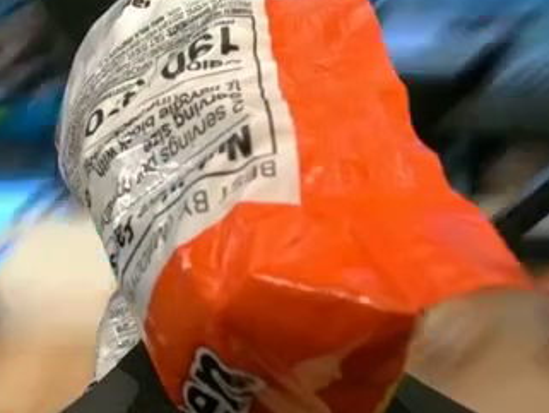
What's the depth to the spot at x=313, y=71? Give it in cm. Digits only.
7.0
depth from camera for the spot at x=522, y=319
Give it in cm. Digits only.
54.0
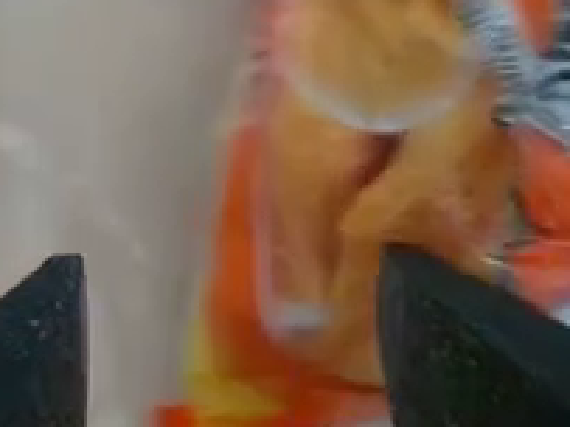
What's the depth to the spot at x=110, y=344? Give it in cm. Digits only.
18.4
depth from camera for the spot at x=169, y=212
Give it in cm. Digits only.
19.9
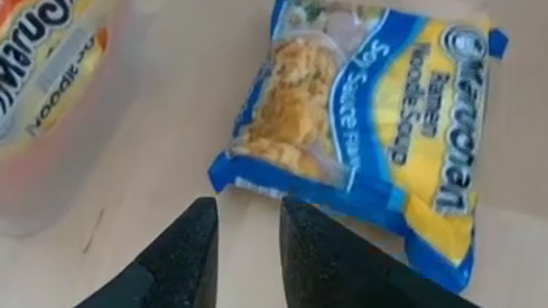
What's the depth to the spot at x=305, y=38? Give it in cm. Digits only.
26.0
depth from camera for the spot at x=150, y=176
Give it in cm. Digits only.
25.0
